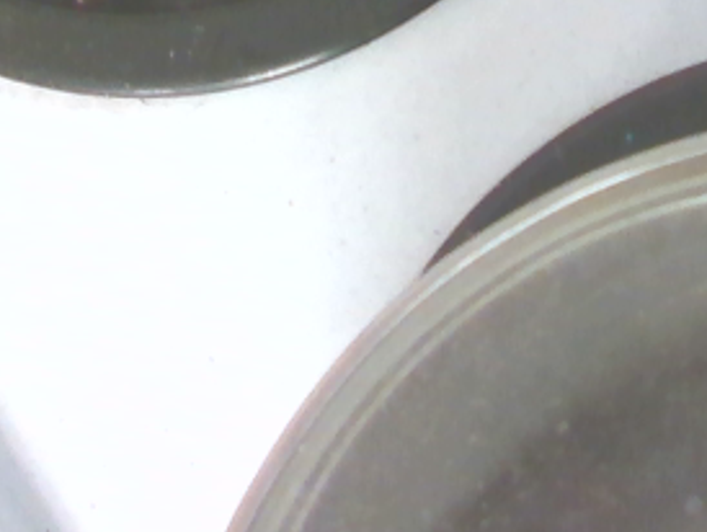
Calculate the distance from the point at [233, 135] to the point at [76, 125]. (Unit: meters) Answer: approx. 0.029 meters
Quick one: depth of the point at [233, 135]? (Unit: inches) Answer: approx. 11.2 inches
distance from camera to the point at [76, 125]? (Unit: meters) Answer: approx. 0.291 meters
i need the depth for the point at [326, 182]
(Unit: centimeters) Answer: approx. 28.1 centimeters
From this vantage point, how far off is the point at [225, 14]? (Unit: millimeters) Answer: approx. 283 millimeters
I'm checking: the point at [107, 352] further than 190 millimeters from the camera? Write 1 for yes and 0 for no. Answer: 1
